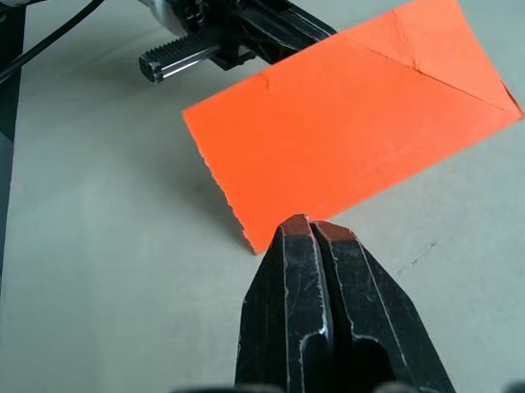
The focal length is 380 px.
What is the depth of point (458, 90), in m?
0.170
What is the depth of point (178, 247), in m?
0.186
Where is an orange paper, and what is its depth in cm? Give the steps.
Pixel: (383, 100)
Edge pixels: (217, 184), (482, 49)
Apparent span = sqrt((482 - 217)^2 + (184 - 49)^2) = 297 px
Actual span: about 13.6 cm
Distance from the camera = focal length * actual span / apparent span = 380 * 13.6 / 297 = 17.4 cm
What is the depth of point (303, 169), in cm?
16.3
